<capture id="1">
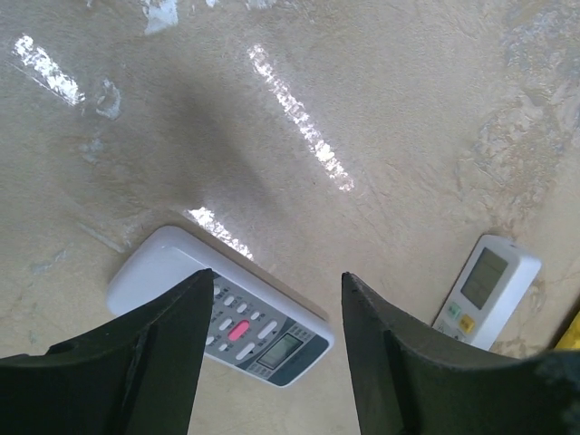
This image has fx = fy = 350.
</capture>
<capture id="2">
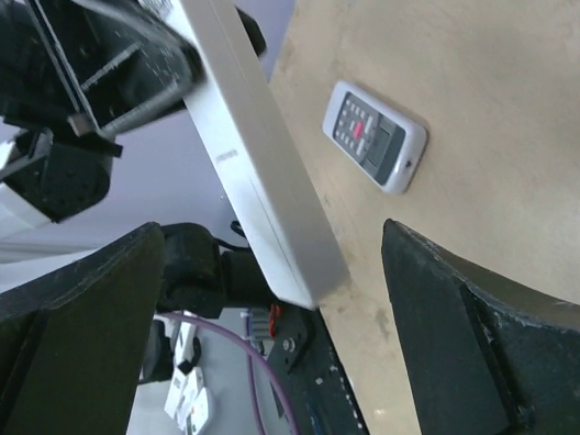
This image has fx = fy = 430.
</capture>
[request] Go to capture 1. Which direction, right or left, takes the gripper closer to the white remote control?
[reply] right
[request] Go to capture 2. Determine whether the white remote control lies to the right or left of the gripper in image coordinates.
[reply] right
